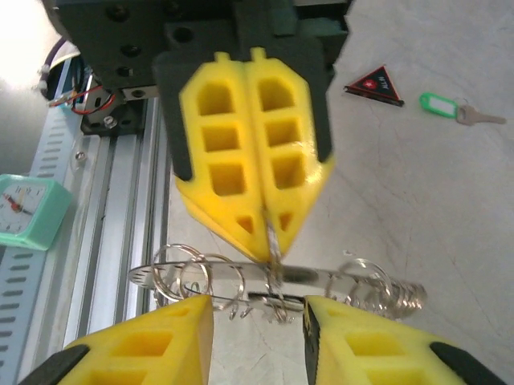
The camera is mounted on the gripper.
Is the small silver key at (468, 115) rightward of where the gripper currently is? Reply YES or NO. YES.
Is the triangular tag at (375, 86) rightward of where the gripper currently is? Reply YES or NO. YES.
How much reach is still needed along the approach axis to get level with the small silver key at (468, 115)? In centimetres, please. 28.7 cm.
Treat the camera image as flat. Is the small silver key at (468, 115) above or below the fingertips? Above.
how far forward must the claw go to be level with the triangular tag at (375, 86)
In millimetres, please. 320 mm.
